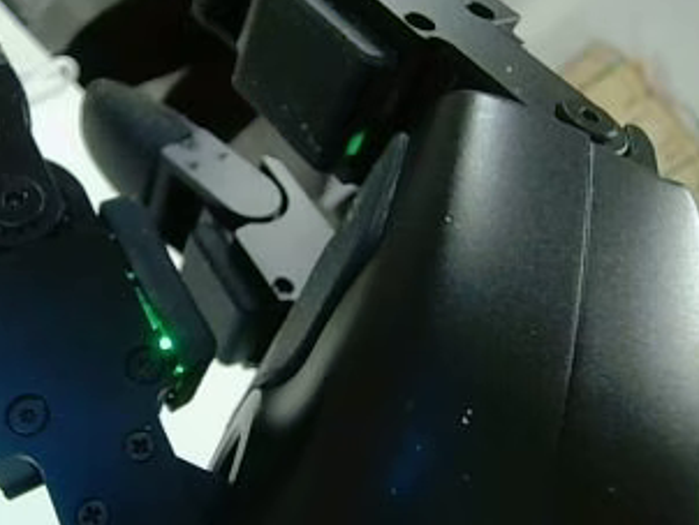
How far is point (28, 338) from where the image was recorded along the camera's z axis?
0.067 meters

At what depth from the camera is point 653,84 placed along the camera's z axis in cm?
271.0

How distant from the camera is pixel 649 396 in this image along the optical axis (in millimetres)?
64

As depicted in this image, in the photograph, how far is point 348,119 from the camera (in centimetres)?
9.8

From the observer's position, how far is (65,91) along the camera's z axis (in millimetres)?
514

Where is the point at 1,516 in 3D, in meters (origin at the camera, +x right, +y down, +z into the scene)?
(-0.145, 0.107, 0.273)

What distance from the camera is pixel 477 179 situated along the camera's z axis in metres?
0.070

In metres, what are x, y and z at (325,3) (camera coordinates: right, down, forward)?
(-0.003, -0.036, 0.097)

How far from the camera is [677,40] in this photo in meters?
2.663

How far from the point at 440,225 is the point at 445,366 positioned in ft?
0.046

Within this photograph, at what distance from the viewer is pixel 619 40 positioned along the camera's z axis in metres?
2.711

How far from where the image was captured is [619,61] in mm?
2724

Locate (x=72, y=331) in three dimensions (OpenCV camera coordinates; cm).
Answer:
(-2.9, 0.7, 6.9)
